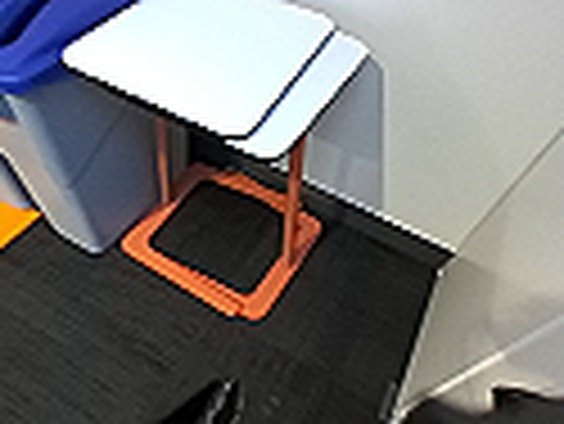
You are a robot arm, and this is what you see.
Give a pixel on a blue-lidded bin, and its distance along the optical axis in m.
<11, 101>, 0.71 m
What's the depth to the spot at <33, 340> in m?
about 0.99 m
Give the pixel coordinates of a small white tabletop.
<214, 60>
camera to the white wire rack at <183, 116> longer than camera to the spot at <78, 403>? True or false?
no white wire rack in view
